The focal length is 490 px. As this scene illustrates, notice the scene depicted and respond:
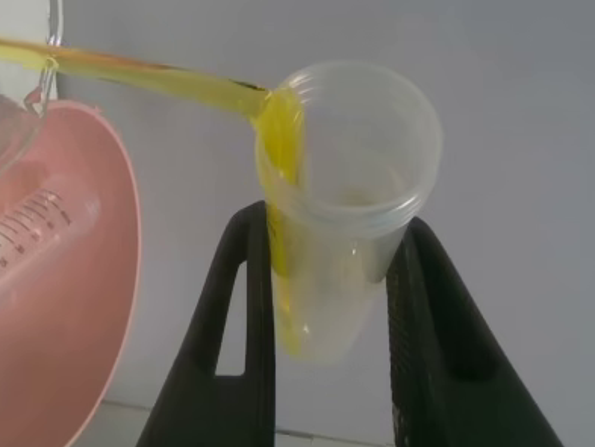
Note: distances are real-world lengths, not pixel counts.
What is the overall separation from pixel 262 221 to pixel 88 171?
0.153 meters

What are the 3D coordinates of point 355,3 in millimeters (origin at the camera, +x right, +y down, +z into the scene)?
(31, -118, 270)

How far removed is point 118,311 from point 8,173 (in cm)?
8.6

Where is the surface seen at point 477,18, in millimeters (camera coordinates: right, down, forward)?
(96, -109, 268)

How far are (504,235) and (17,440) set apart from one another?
279 millimetres

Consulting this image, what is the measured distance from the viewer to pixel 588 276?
31.0cm

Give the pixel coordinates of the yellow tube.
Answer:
[282,137]

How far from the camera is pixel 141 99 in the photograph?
0.298 metres

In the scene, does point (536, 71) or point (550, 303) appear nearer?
point (536, 71)

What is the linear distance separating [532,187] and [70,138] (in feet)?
0.829

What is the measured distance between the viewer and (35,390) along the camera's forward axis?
0.712ft

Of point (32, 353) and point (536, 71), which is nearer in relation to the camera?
point (32, 353)

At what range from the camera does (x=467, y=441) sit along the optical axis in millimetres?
67

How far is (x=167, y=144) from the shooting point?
30.7 cm

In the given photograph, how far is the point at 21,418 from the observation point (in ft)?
0.661

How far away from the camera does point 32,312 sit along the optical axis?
23.8 cm

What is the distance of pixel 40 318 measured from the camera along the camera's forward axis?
0.785ft

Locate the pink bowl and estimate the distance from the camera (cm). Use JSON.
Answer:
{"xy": [2, 331], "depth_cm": 22.4}

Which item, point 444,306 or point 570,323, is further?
point 570,323
